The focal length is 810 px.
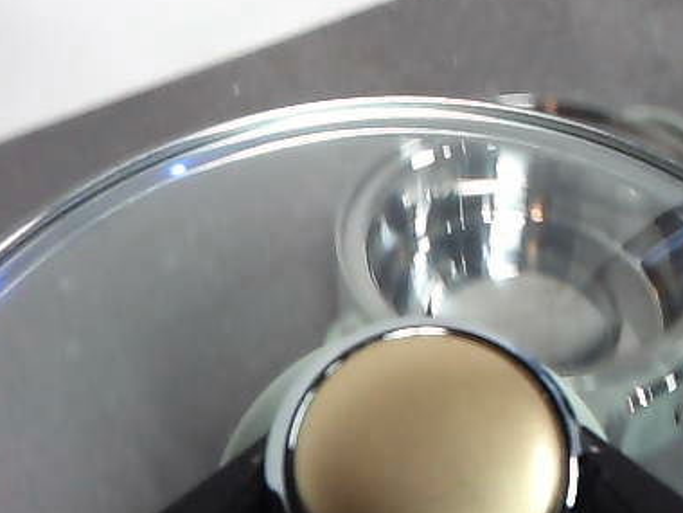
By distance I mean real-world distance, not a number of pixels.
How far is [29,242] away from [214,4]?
2.215ft

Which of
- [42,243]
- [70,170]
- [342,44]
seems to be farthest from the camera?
[342,44]

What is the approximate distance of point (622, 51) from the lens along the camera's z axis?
2.634 ft

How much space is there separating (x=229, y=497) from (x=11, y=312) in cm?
10.4

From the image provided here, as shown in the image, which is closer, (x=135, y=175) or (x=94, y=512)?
(x=135, y=175)

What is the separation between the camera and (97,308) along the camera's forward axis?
209 mm

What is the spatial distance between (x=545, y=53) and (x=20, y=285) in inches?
28.18

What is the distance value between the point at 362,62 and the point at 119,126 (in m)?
0.24

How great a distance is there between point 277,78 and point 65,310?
25.92 inches

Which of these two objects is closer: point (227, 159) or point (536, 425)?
point (536, 425)

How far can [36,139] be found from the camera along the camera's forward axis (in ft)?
2.63

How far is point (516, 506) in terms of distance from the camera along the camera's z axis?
9.7 cm

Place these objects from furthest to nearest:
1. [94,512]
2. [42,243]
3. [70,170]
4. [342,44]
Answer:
[342,44]
[70,170]
[94,512]
[42,243]

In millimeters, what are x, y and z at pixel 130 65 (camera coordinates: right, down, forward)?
(-198, -180, 812)

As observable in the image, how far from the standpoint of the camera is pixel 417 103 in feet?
0.66

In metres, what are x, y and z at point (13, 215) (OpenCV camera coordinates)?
(-0.276, -0.034, 0.730)

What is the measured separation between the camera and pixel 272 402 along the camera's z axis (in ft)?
0.46

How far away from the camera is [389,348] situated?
111mm

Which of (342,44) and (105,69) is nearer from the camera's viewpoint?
(105,69)

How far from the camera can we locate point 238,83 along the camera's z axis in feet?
2.73

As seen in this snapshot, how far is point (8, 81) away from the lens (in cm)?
76.4

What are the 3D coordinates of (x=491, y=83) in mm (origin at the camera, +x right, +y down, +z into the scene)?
(146, -168, 790)
